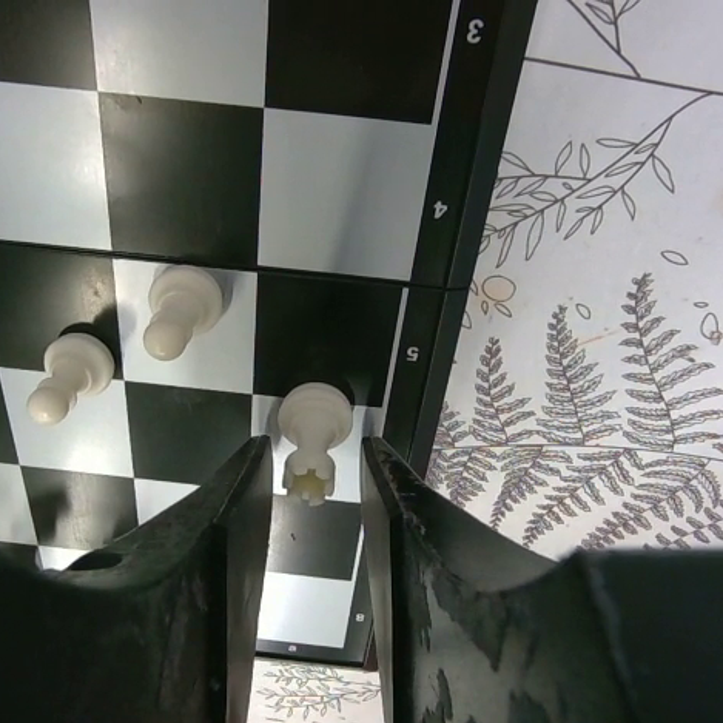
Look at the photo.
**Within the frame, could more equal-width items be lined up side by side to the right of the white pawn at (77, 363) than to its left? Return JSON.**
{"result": "yes"}

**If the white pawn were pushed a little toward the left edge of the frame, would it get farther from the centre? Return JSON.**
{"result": "yes"}

